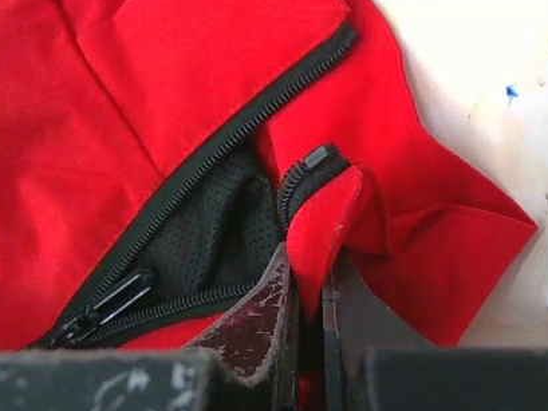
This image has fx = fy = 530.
the slider @ (103, 303) distance from viewpoint (cm) ... 18.5
the point at (233, 15) distance from viewpoint (cm) ... 18.6
the point at (369, 217) distance from viewpoint (cm) ... 13.3
the point at (35, 162) distance from viewpoint (cm) ... 21.6
the point at (366, 232) distance from viewpoint (cm) ... 13.3
the point at (381, 113) distance from viewpoint (cm) ... 15.1
the point at (533, 142) → the slider @ (103, 303) length (cm) ... 14.4
the point at (533, 142) depth estimate (cm) ... 12.5
